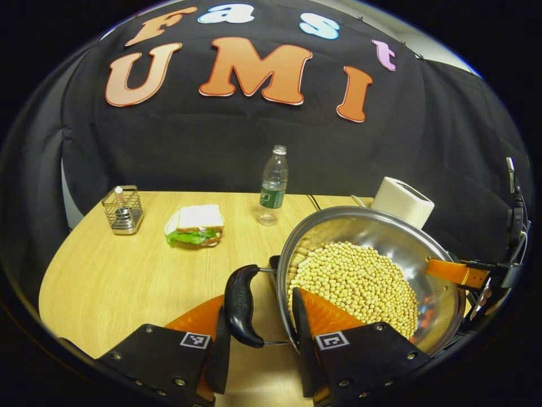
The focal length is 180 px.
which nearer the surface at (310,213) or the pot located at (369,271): the pot located at (369,271)
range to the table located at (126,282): 23 cm
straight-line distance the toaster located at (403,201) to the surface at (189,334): 60 cm
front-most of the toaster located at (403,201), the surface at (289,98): the toaster located at (403,201)
